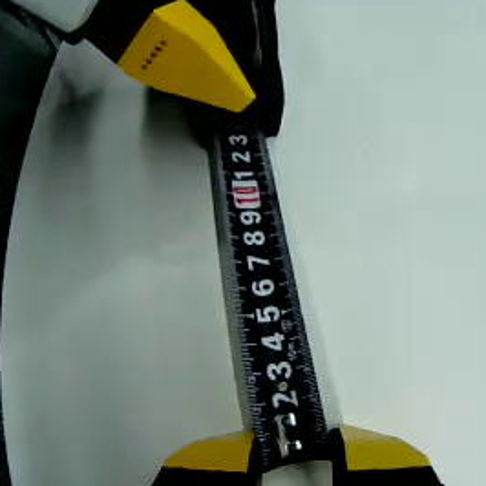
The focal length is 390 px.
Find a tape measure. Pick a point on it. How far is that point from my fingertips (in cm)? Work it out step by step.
Where the fingertips would meet: pixel (296, 427), depth ≈ 12.5 cm
Tape measure: pixel (267, 331), depth ≈ 12.6 cm
Forward = object depth − fingertip depth = 12.6 − 12.5 = 0.1 cm
Right of the fingertips ≈ -1.0 cm
Down from the fingertips ≈ -3.5 cm
Straight-line distance = √(forward² + right² + down²) = √(0.1² + (-1.0)² + (-3.5)²) = 3.6 cm
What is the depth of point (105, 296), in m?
0.149
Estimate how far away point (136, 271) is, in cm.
15.3
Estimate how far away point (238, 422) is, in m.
0.128
